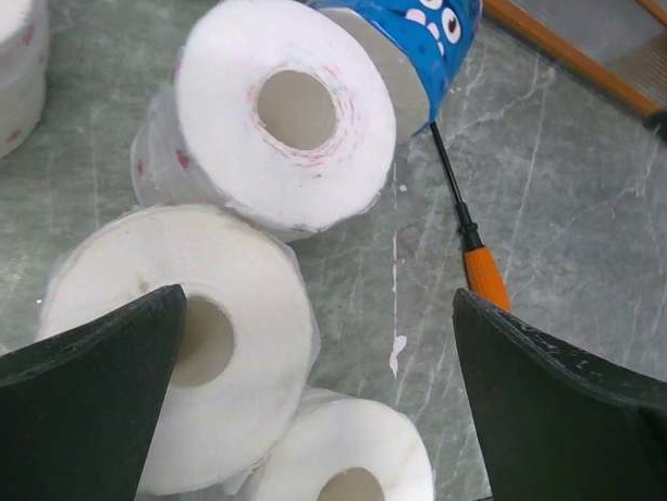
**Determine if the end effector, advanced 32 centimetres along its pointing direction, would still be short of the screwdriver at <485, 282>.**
no

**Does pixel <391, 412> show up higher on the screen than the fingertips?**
No.

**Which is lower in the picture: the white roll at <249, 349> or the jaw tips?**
The white roll at <249, 349> is lower in the picture.

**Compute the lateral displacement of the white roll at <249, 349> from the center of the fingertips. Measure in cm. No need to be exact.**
To be in line with the white roll at <249, 349>, the fingertips should slide 3 centimetres left.

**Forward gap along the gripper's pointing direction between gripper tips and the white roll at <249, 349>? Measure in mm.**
The approach-axis offset between the TCP and the white roll at <249, 349> is 10 millimetres.

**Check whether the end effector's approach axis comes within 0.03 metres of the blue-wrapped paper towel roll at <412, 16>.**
no

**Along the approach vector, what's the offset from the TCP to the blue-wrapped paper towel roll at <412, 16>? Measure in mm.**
Moving straight along its axis, the tool tip reaches the level of the blue-wrapped paper towel roll at <412, 16> after 194 millimetres.

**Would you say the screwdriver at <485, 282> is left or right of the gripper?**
The lateral correction needed for the screwdriver at <485, 282> is to the right.

